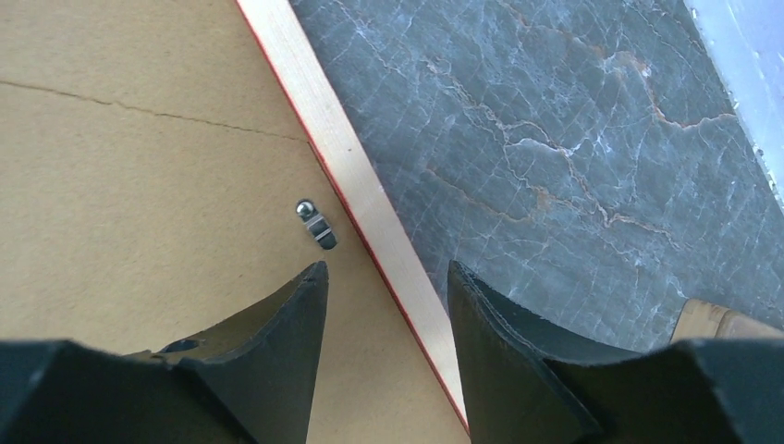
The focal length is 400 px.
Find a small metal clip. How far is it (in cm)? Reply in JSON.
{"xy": [314, 221], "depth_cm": 16.0}
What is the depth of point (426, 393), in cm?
18.7
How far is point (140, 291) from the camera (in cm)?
14.4
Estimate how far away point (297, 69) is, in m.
0.145
